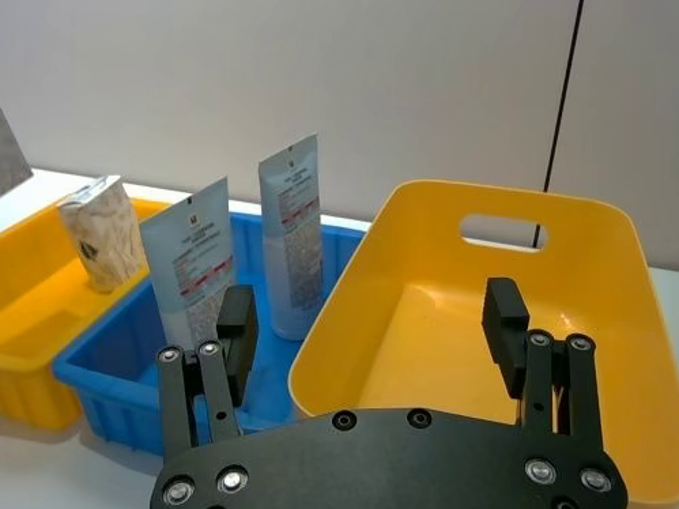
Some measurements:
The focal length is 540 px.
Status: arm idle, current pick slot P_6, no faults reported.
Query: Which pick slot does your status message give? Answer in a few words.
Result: Pick slot P_6.
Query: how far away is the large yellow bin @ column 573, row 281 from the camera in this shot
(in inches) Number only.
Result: 17.6
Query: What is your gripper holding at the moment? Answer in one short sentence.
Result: My gripper isn't holding anything; its jaws are open and empty.
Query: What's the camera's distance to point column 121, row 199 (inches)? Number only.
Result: 19.4
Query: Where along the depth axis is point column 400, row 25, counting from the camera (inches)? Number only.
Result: 20.0
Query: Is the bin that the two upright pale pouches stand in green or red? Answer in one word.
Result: Blue
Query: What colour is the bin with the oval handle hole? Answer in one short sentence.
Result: The bin with the oval handle hole is yellow.
